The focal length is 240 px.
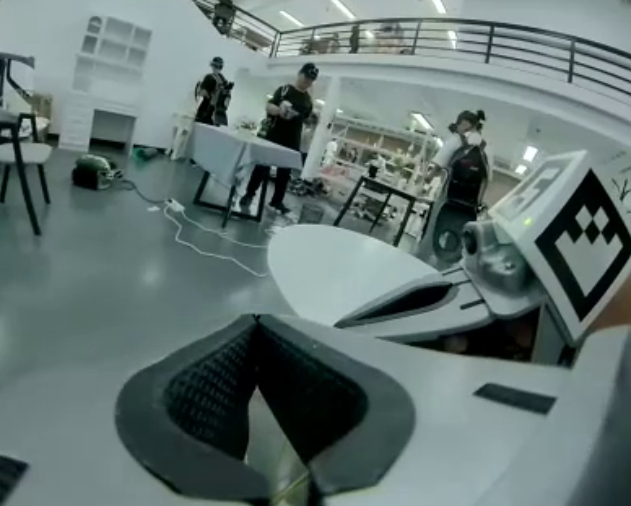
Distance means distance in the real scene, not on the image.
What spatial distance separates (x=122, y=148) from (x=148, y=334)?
3.651m

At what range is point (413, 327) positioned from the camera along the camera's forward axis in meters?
0.159

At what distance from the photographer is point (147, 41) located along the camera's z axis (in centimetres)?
223.5

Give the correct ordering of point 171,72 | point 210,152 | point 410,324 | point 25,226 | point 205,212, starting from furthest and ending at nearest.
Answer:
point 171,72, point 205,212, point 210,152, point 25,226, point 410,324

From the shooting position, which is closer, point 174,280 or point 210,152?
point 174,280

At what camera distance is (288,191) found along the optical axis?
4315 mm

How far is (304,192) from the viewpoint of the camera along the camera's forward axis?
4.532 meters

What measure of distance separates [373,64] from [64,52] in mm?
5374

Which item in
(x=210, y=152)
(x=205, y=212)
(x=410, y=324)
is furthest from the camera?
(x=205, y=212)

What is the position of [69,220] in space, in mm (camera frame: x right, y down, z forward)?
(-1612, -128, 1127)

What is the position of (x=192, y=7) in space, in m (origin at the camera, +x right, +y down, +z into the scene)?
(-1.841, -4.030, 2.439)

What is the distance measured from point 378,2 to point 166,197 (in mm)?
8140

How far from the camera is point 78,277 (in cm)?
88.7

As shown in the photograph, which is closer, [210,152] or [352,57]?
[210,152]

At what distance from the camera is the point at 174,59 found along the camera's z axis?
277.2 centimetres

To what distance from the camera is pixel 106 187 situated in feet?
5.585

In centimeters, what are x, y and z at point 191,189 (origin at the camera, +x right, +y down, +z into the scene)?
(-142.4, -70.2, 252.6)

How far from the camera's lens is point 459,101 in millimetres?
3807

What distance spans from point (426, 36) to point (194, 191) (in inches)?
204.86

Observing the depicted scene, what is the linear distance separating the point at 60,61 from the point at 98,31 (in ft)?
2.303

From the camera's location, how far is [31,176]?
121.7cm

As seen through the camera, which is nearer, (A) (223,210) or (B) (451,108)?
(A) (223,210)

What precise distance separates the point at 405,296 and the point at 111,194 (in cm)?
240.7
